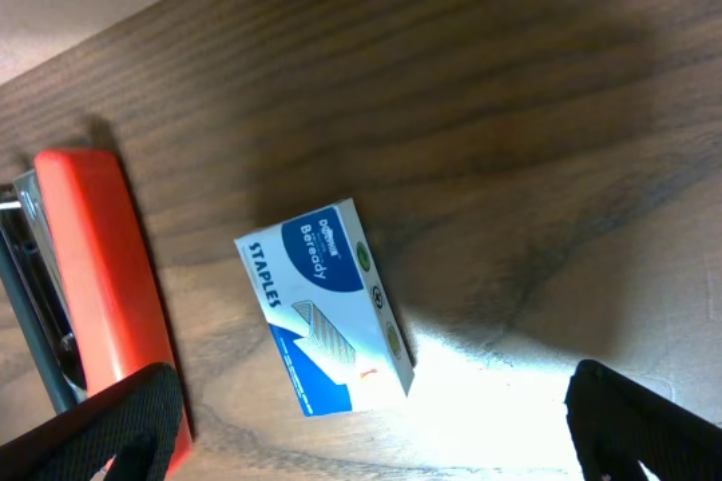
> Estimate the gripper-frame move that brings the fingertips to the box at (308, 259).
left 1.5 centimetres; up 2.4 centimetres; forward 2.0 centimetres
